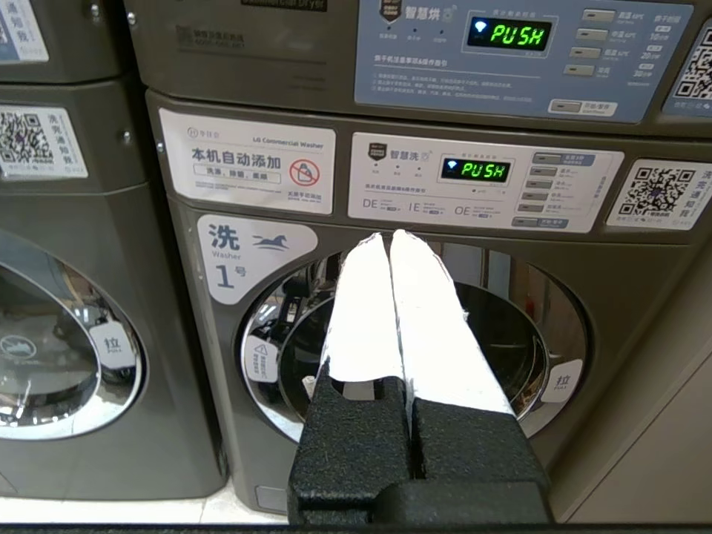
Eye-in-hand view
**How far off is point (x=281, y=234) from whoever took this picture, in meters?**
0.582 metres

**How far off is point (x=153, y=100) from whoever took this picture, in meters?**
0.505 metres

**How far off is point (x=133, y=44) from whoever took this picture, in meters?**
0.509 metres

